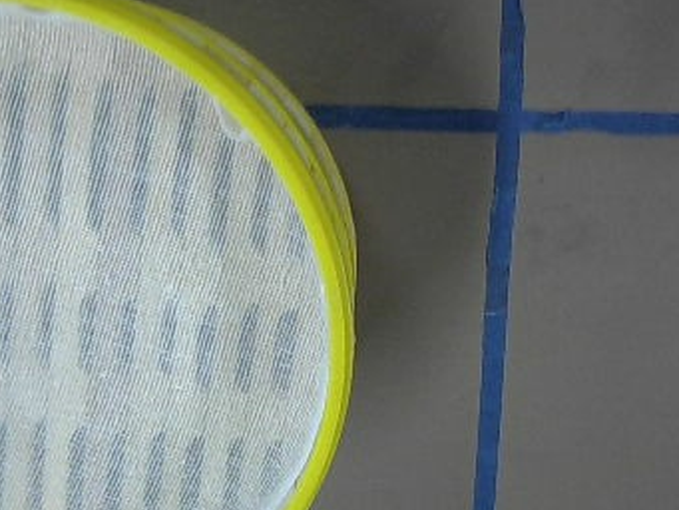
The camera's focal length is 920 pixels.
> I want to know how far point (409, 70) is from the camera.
38.1 centimetres
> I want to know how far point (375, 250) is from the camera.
40.0 centimetres
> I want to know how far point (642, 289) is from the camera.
40.1 centimetres
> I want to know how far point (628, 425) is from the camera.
41.7 centimetres
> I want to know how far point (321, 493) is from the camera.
42.9 centimetres
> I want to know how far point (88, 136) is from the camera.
30.7 centimetres
